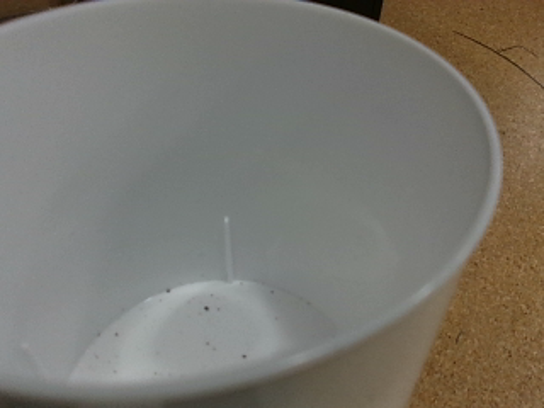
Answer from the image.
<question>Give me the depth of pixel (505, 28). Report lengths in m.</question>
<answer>0.425 metres</answer>
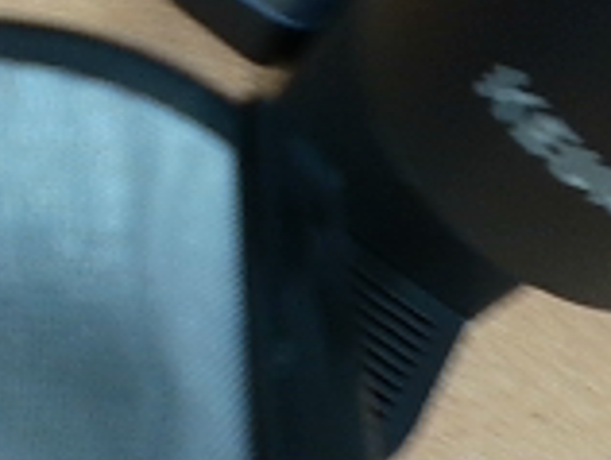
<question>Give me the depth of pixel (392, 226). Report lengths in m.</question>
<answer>0.447 metres</answer>
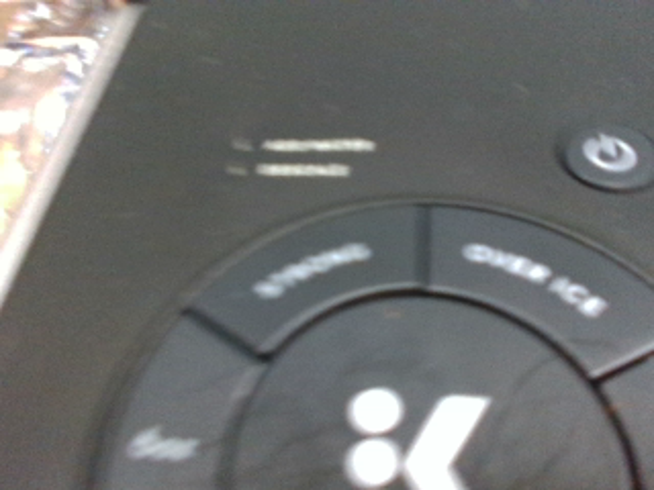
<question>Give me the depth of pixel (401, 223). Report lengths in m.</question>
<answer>0.079 metres</answer>
